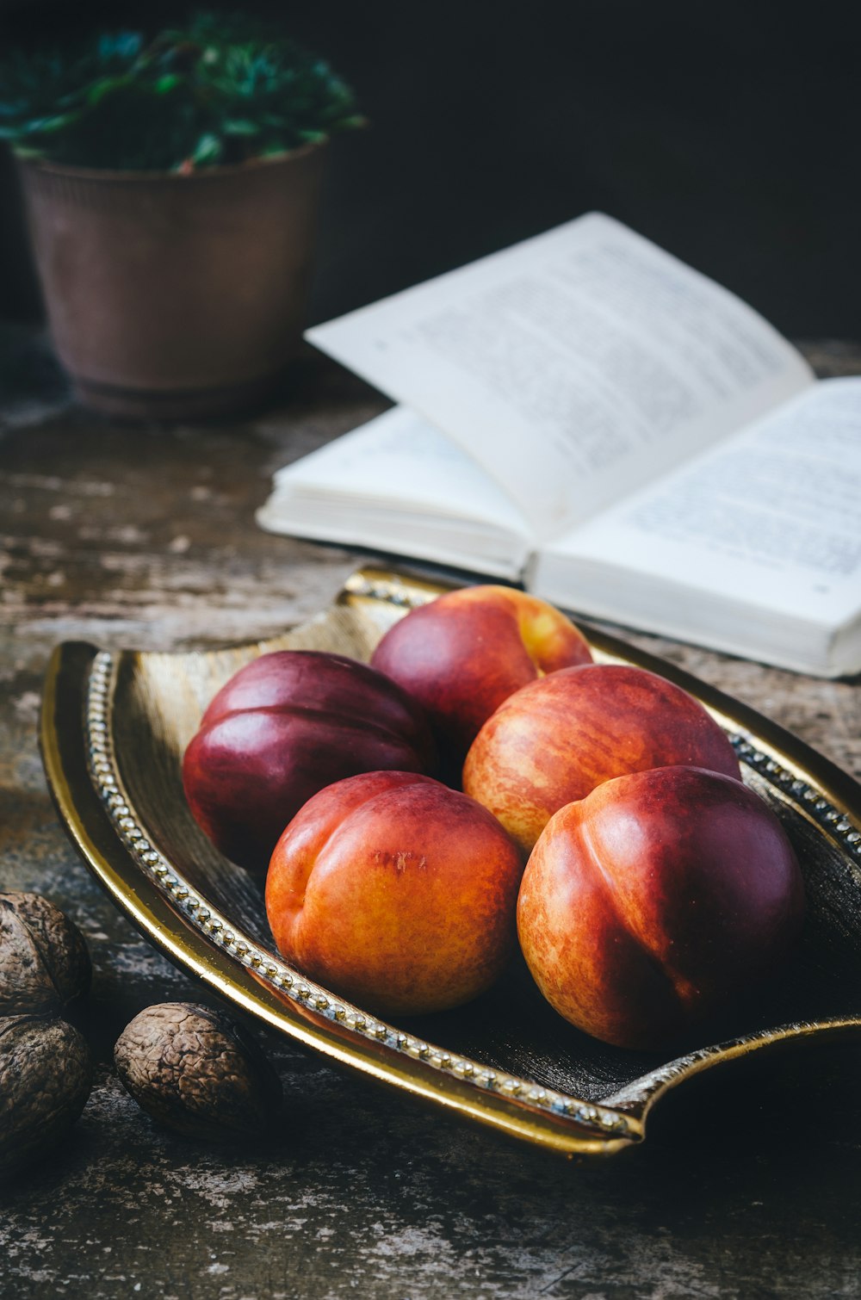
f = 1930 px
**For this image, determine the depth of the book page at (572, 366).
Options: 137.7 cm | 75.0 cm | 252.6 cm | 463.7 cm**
75.0 cm

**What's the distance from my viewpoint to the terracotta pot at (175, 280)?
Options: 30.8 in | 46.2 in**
30.8 in

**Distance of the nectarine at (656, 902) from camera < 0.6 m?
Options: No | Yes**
Yes

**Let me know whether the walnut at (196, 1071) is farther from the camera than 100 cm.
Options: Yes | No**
No

